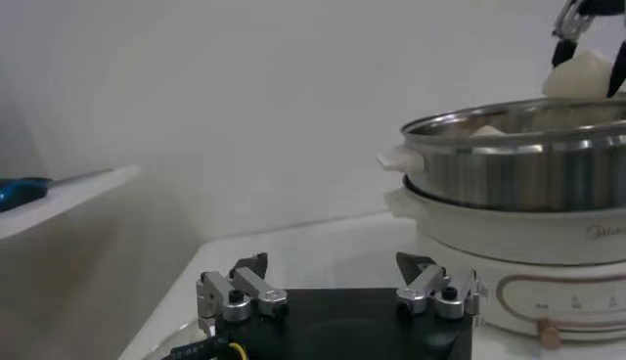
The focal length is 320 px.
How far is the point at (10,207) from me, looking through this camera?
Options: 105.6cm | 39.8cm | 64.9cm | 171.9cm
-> 39.8cm
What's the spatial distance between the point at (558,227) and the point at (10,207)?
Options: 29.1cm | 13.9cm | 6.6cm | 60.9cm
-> 60.9cm
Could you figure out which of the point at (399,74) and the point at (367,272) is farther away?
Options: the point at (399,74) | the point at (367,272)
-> the point at (399,74)
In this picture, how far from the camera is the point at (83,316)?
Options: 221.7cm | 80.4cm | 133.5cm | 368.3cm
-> 80.4cm
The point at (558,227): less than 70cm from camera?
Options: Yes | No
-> Yes
